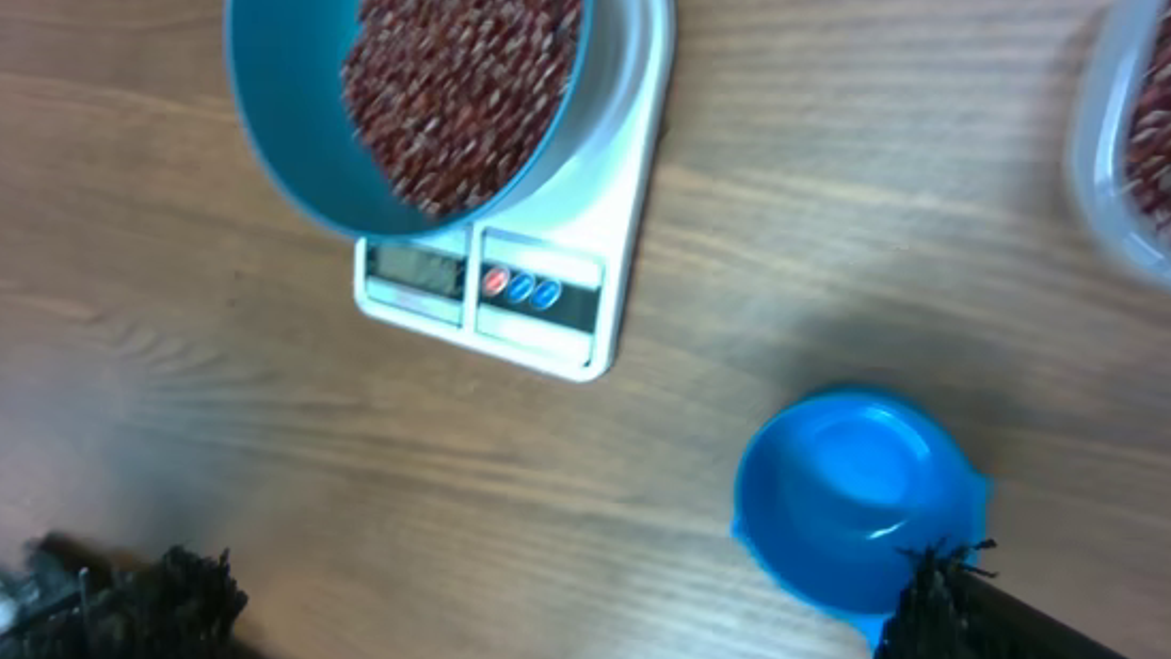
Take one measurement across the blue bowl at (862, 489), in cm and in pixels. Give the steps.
Actual size ≈ 8.7 cm
Edges: (775, 579), (935, 422)
Apparent size = sqrt((935 - 775)^2 + (579 - 422)^2) = 224 px
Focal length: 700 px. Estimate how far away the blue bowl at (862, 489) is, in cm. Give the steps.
Distance = focal length * actual size / apparent size = 700 * 8.7 / 224 = 27.2 cm
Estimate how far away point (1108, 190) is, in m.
0.19
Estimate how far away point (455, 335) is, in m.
0.36
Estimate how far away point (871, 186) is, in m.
0.29
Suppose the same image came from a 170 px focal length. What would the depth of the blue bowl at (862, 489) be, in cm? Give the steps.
Distance = focal length * actual size / apparent size = 170 * 8.7 / 224 = 6.6 cm
